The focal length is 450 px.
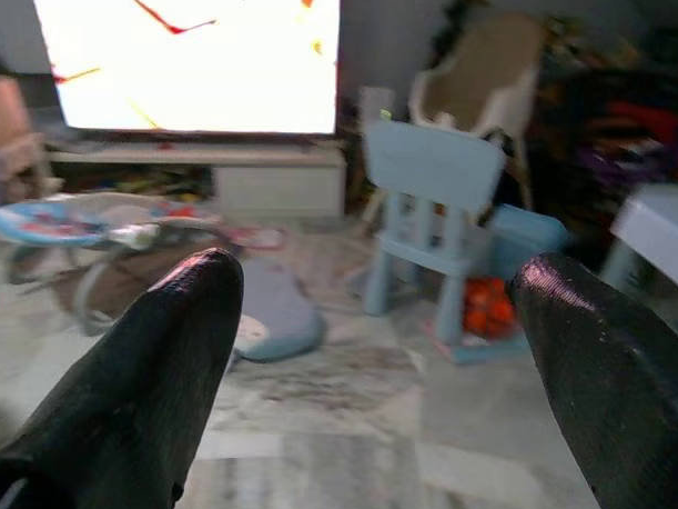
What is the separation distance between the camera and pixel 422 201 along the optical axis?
1197 millimetres

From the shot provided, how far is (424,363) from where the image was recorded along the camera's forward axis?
4.155 ft

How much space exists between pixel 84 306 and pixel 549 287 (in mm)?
1338

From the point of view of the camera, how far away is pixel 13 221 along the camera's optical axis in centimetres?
122.7

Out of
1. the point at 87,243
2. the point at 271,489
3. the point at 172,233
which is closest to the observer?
the point at 271,489

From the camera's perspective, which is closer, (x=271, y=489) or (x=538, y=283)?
(x=538, y=283)

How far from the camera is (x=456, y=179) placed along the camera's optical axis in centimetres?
110.0

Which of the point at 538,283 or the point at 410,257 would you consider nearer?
the point at 538,283

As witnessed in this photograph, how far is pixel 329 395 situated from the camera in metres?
1.157

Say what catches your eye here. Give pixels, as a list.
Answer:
- light blue box (528, 240)
- beige high chair (477, 83)
- orange-red toy (488, 308)

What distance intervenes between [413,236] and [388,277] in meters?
0.177

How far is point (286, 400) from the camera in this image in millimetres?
1134

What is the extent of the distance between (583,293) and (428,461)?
40.97 inches

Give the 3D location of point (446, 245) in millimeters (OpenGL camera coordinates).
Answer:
(289, 25, -1217)

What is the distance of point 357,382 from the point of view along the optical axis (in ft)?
3.921

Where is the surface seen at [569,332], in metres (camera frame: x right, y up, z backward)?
(0.041, -0.014, -0.080)

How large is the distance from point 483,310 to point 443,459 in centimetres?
45.4

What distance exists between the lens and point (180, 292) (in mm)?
79
